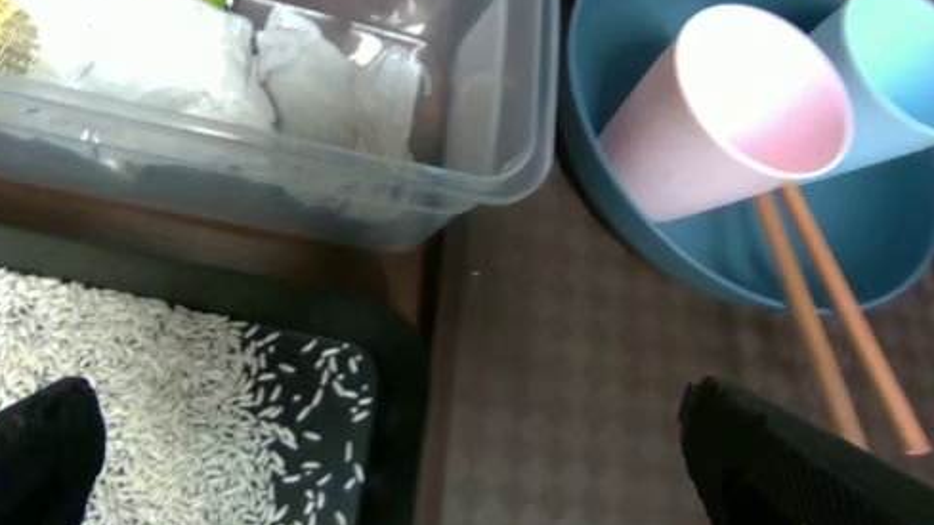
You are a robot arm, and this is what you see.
### A robot computes the horizontal offset from the light blue cup at column 906, row 54 to the pink cup at column 743, row 130 in image pixels, with x increasing rightward. Is that offset positive or negative?
Negative

### To push the light blue cup at column 906, row 54 toward the pink cup at column 743, row 130, which side of the light blue cup at column 906, row 54 does my hand go on, right or left, from the camera's view?
Right

